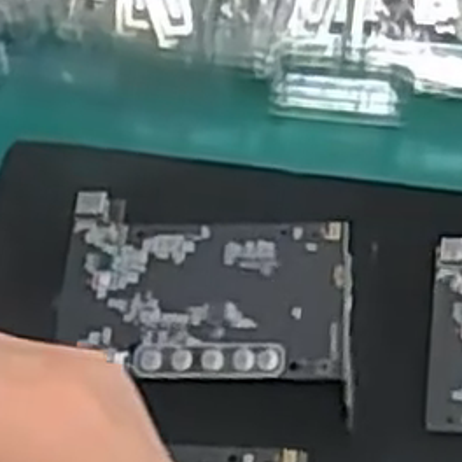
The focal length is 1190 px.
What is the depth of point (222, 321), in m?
0.349
